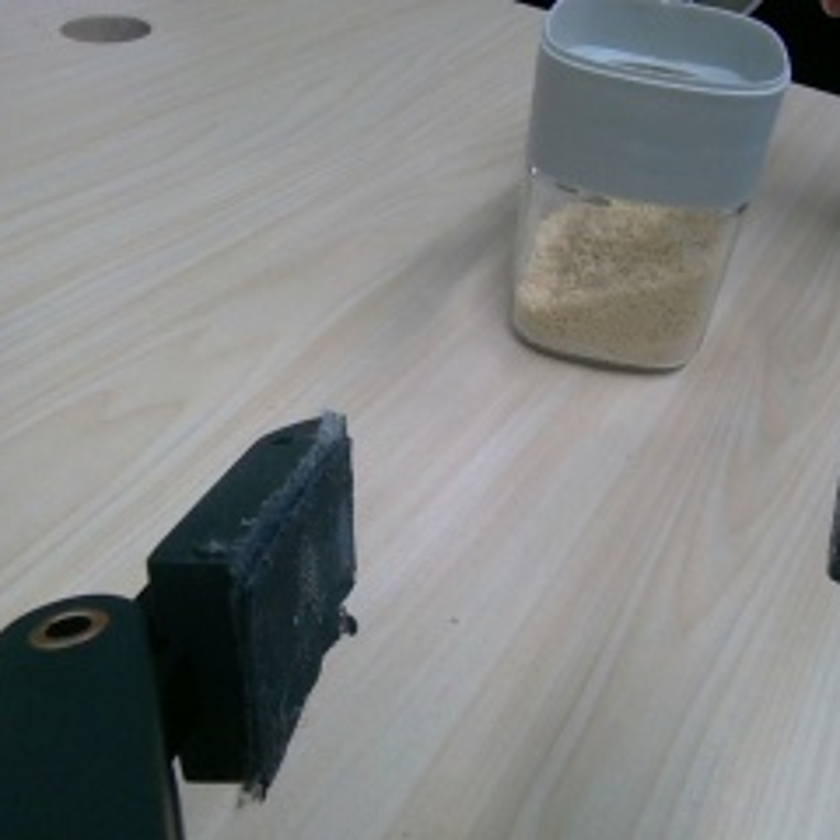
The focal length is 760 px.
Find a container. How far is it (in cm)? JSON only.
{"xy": [659, 75], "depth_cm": 20.5}
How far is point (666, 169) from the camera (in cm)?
21.8
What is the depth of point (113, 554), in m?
0.199
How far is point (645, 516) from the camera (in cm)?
22.9
